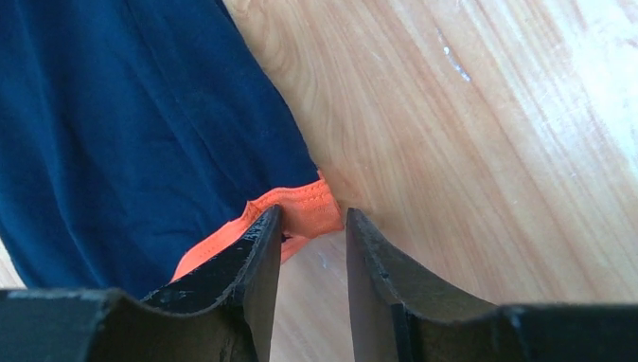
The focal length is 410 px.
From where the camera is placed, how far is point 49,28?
16.6cm

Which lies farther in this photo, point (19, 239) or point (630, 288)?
point (19, 239)

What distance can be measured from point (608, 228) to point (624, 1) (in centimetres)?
6.4

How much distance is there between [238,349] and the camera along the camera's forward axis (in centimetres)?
5.9

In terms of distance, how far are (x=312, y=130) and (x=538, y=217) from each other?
3.15 inches

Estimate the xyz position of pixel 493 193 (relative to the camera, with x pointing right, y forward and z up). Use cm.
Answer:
(5.6, 13.2, -0.4)

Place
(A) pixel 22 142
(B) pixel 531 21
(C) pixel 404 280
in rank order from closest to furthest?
(C) pixel 404 280 < (B) pixel 531 21 < (A) pixel 22 142

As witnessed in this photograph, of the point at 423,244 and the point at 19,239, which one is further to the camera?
the point at 19,239

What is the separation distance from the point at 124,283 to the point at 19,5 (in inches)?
4.95

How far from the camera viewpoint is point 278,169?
0.151 metres

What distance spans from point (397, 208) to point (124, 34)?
0.122 m

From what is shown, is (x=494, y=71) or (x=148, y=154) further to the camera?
(x=148, y=154)

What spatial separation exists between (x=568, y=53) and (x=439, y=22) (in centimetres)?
3.7

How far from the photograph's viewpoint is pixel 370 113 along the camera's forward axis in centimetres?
13.9

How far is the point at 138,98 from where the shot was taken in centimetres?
16.2

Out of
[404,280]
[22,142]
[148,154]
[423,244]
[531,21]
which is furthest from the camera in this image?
[22,142]

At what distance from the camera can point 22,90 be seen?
0.183m

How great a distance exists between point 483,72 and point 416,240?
61mm

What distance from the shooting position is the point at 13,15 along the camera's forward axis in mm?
177

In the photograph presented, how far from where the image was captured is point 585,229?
12.4 cm

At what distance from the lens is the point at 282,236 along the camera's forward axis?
0.144 metres

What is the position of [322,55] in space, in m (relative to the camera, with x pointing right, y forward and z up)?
(0.001, 0.140, 0.043)

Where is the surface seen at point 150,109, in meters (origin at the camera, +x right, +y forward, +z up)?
(-0.067, 0.161, 0.028)
